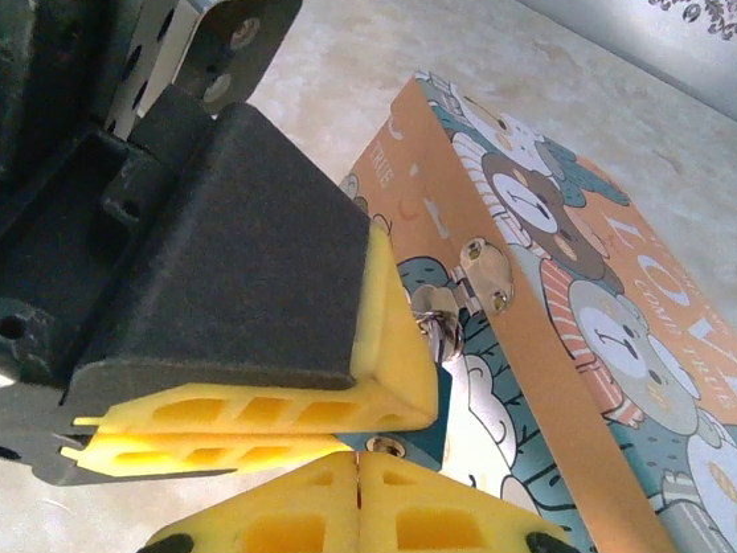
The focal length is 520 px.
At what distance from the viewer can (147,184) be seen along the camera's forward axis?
8.0cm

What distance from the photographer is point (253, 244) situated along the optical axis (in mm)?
79

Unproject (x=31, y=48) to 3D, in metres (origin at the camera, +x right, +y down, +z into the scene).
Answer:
(-0.035, -0.024, 0.052)

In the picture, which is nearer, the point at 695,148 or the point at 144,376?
the point at 144,376

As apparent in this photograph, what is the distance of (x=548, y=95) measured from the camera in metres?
0.42

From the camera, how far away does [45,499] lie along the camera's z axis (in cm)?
17.9

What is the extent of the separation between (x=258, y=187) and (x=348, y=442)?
2.07 inches

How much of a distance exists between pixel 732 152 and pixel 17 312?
49.0 cm

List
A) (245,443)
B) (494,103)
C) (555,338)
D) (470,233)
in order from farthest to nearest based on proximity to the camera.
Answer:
(494,103) > (470,233) > (555,338) > (245,443)

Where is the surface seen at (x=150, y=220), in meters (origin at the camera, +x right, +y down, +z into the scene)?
(-0.033, -0.009, 0.078)

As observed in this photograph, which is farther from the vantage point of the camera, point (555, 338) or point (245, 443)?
point (555, 338)

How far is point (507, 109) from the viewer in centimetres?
39.7

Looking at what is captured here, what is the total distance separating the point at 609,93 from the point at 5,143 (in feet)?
1.55

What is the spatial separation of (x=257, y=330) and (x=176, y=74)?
0.264 ft

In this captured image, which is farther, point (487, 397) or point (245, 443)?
point (487, 397)

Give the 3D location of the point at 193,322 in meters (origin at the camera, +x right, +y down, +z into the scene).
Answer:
(-0.022, 0.006, 0.065)

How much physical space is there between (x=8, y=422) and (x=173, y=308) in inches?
1.05

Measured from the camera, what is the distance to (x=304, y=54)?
39.9 cm

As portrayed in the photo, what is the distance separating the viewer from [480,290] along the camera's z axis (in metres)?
0.14

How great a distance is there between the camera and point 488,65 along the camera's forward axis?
437 millimetres

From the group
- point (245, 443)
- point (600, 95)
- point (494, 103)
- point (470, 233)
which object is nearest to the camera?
point (245, 443)

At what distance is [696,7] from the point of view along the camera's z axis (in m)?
0.47
